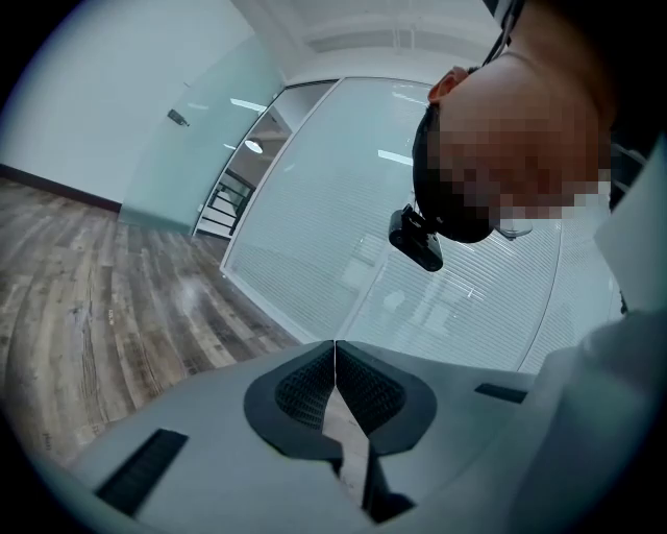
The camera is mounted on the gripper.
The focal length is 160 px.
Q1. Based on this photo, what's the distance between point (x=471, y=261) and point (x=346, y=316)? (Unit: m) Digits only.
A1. 0.697

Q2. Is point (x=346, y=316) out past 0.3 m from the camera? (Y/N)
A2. Y

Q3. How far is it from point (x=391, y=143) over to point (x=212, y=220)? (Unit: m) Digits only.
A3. 2.115

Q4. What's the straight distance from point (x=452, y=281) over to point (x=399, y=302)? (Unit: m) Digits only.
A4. 0.286

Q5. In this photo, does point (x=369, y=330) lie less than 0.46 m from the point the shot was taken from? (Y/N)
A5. N

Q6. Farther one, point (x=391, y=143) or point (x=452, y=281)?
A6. point (x=391, y=143)

